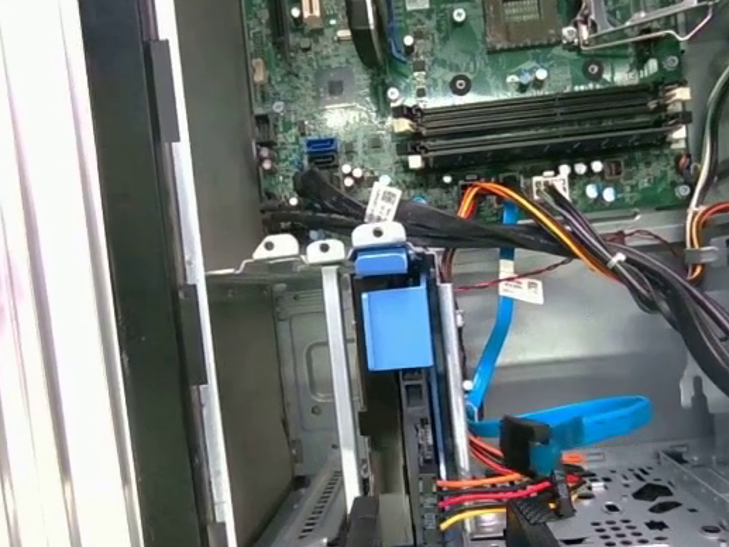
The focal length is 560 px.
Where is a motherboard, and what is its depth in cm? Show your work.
Position in the image: (427, 78)
Endpoints: (251, 87), (684, 87)
Apparent span = 684 − 251 = 433 px
Real span ≈ 24.1 cm
Depth = focal length × real span ÷ apparent span = 560 × 24.1 ÷ 433 = 31.2 cm
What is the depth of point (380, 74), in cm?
32.1
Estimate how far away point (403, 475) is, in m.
0.190
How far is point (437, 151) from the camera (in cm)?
31.0
